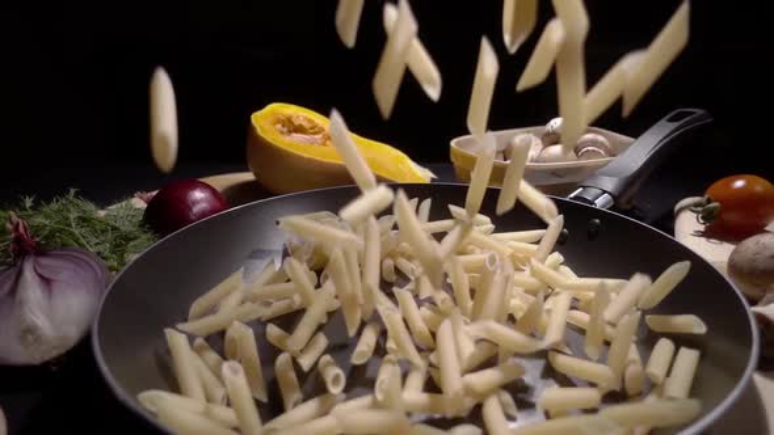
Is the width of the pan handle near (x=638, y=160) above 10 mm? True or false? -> True
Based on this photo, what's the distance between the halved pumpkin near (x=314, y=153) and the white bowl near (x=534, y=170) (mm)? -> 214 mm or so.
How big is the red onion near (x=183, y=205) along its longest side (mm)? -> Estimated 70 mm.
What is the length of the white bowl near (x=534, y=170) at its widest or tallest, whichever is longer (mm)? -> Around 165 mm, longest side.
